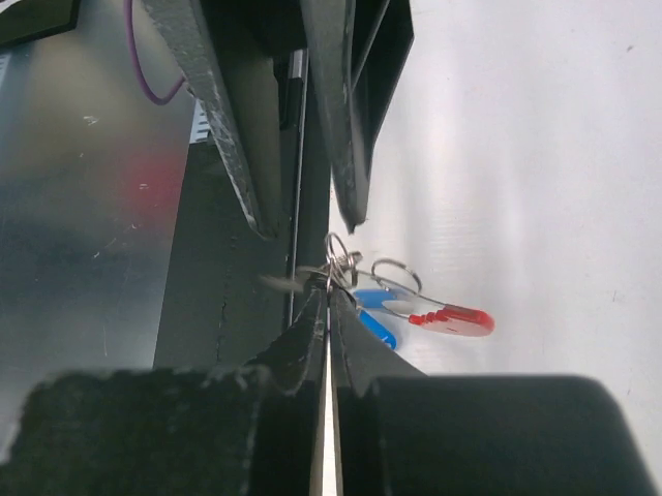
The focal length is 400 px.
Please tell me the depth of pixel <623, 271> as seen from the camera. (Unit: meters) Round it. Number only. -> 0.30
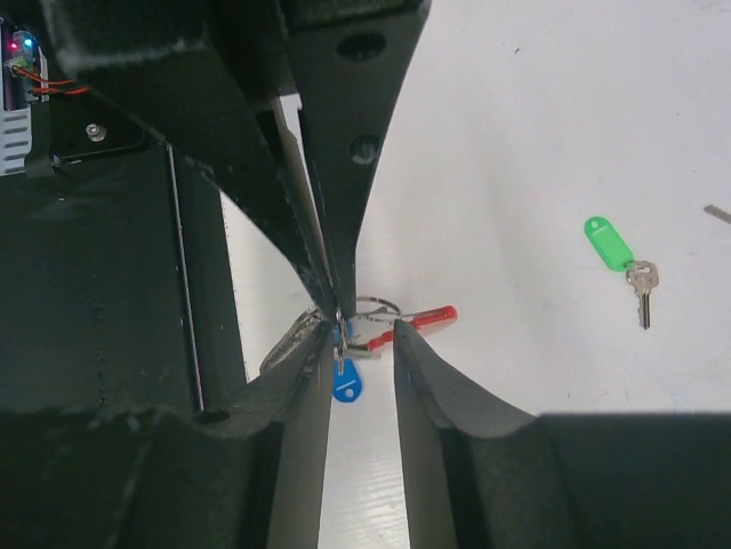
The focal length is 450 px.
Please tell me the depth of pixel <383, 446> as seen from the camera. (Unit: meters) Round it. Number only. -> 0.31
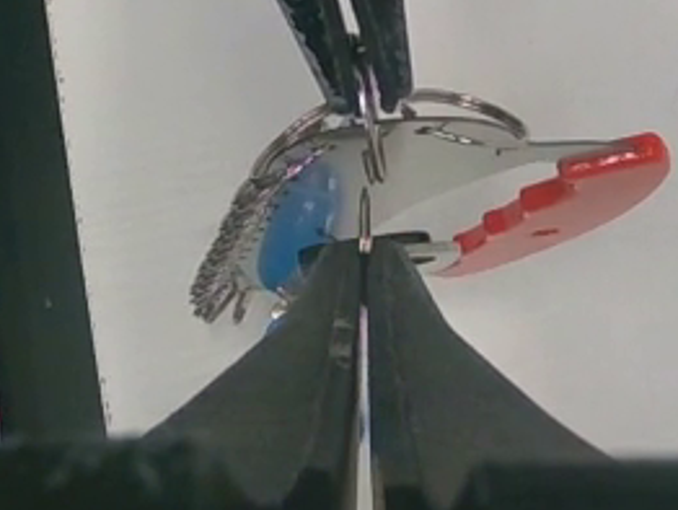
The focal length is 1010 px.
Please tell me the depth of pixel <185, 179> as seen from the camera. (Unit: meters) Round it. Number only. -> 0.34
